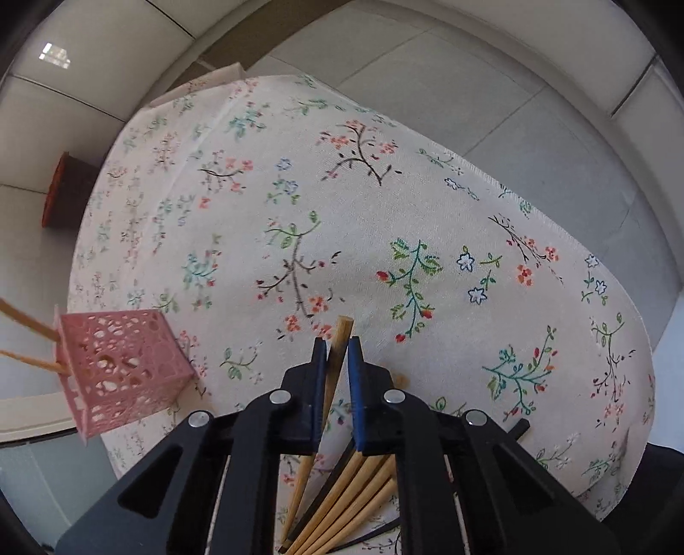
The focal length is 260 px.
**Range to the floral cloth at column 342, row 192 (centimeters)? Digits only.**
14.6

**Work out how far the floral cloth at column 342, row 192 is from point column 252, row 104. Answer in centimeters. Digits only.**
12.4

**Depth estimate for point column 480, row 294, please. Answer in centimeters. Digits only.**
12.1

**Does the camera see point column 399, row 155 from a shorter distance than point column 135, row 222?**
yes

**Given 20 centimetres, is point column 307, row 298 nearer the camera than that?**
yes

